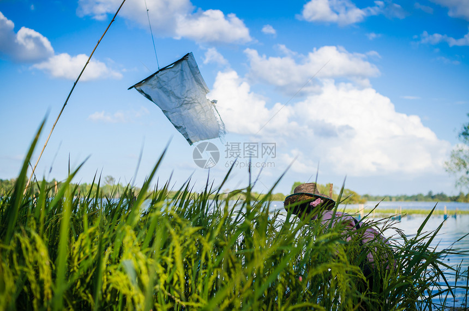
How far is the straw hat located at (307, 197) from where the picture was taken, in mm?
3536 millimetres
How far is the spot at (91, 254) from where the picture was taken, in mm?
1824 millimetres
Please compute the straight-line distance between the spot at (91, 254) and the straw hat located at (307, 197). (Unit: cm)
209.1 centimetres
